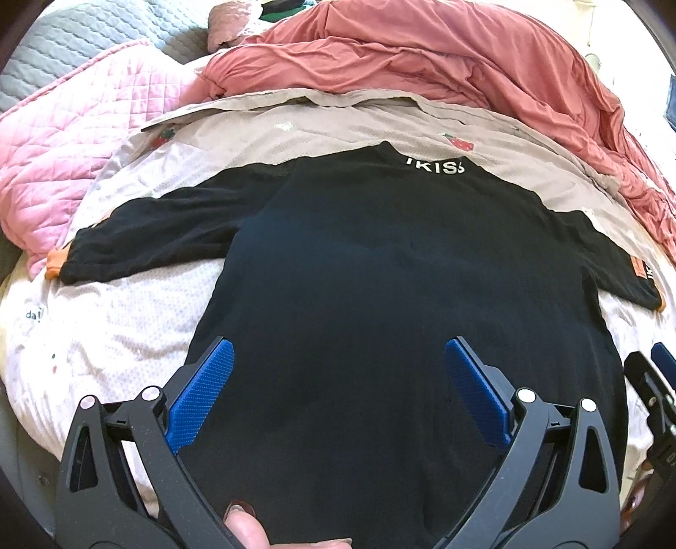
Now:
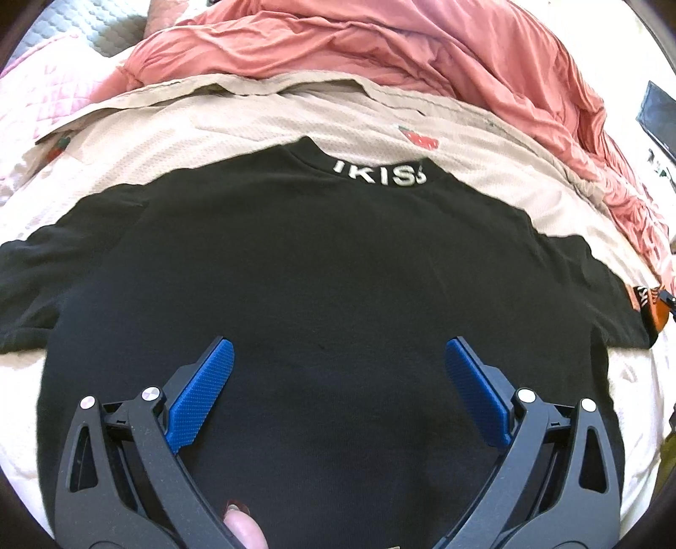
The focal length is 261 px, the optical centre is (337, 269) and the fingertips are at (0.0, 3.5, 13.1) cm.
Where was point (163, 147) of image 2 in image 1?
[280, 141]
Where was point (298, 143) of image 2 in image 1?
[381, 145]
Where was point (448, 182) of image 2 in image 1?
[479, 172]
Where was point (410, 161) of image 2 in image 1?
[453, 158]
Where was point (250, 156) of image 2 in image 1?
[353, 152]
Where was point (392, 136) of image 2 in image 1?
[440, 141]
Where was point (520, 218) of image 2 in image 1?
[531, 197]
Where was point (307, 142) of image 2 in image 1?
[387, 144]
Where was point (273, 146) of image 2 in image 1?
[366, 146]
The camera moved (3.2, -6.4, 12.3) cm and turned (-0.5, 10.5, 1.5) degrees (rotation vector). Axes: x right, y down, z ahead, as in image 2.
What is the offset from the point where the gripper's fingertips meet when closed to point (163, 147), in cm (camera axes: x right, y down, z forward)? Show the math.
Same point in image 1: (280, 141)
Lens distortion: too large to triangulate
Depth by eye ≈ 21.6 cm
Right of the camera ≈ -19.1 cm
Down from the camera ≈ -13.4 cm
From the fingertips = (right, down, depth) - fingertips = (-19.1, -13.4, 21.6) - (0.0, 3.5, 13.1) = (-19.1, -16.9, 8.5) cm
Between the fingers? no
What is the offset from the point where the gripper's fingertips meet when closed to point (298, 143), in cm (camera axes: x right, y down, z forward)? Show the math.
Same point in image 1: (381, 145)
Lens distortion: too large to triangulate
Depth by eye ≈ 21.8 cm
Right of the camera ≈ -3.6 cm
Down from the camera ≈ -11.6 cm
From the fingertips = (right, down, depth) - fingertips = (-3.6, -11.6, 21.8) - (0.0, 3.5, 13.1) = (-3.6, -15.1, 8.7) cm
Between the fingers? no
